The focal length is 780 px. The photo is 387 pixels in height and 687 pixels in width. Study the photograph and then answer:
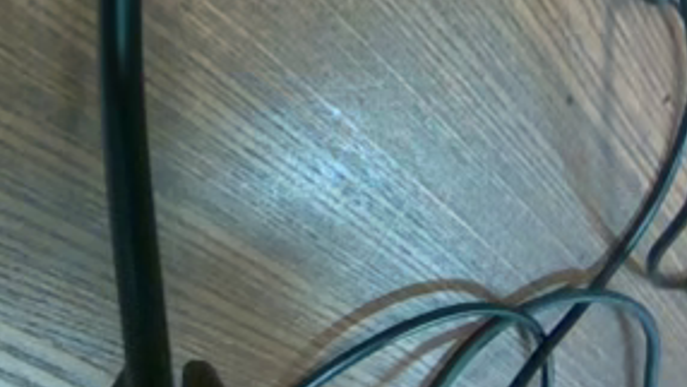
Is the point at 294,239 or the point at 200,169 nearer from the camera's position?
the point at 200,169

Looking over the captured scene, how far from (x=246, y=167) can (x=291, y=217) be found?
1.9 centimetres

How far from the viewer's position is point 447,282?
0.217 metres

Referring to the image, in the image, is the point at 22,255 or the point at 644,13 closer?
the point at 22,255

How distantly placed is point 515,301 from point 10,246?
15.5 cm

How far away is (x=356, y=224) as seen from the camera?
0.186 metres

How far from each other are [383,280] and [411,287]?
0.45 inches

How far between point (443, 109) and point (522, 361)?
0.102 metres

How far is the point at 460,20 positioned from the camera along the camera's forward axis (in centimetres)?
18.2

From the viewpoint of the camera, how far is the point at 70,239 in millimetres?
138

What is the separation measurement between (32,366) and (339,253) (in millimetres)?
74

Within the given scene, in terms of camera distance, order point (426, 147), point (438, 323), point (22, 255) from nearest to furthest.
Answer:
point (22, 255), point (426, 147), point (438, 323)

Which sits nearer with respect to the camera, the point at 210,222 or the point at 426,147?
the point at 210,222

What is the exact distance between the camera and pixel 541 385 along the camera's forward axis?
271mm

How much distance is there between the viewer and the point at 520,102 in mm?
207

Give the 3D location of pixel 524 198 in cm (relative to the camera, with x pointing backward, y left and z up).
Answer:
(-22.5, -4.7, -0.1)

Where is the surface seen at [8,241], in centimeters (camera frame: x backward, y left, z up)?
(-13.0, 5.9, -0.9)

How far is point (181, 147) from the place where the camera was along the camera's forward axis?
0.146 metres

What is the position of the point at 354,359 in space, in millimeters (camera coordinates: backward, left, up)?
(-203, -1, -41)

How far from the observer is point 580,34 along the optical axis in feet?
0.696

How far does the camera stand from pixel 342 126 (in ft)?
0.561

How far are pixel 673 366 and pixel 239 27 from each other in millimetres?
251

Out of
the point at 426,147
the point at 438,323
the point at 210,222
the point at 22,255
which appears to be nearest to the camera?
the point at 22,255
